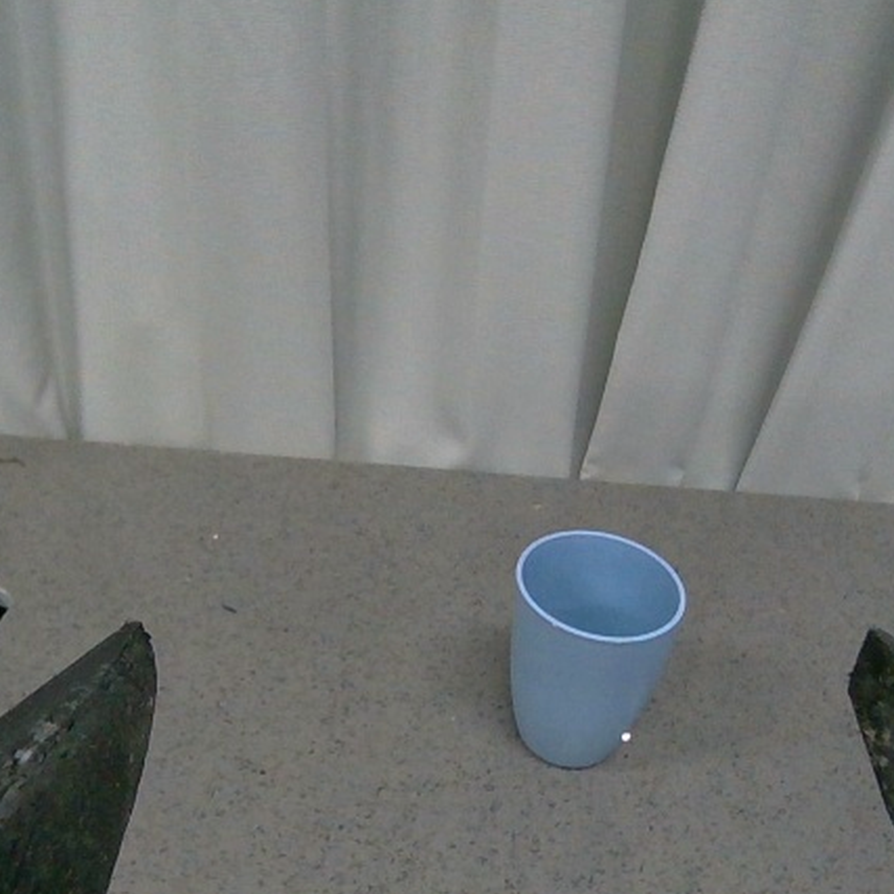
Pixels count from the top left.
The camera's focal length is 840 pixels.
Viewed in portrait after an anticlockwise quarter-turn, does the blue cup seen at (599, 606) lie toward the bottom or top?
Top.
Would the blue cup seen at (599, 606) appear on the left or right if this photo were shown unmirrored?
Right.
